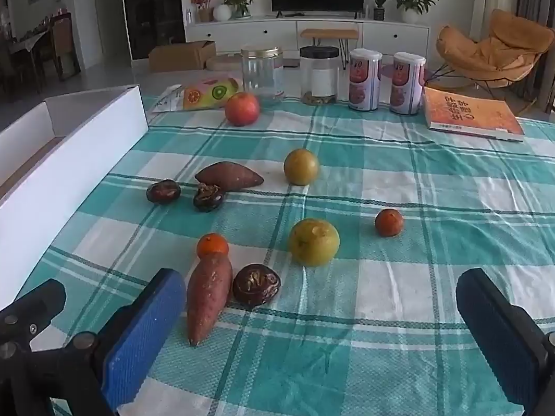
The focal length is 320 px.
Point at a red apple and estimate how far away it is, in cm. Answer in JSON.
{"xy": [243, 107], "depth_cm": 57.0}
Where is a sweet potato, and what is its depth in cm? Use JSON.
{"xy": [208, 286], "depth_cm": 26.0}
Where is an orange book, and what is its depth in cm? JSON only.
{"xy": [448, 112], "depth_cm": 59.6}
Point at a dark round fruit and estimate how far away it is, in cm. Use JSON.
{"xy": [257, 281], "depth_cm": 28.0}
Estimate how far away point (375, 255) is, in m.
0.337
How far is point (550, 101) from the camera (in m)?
1.920
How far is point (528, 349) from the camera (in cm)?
5.9
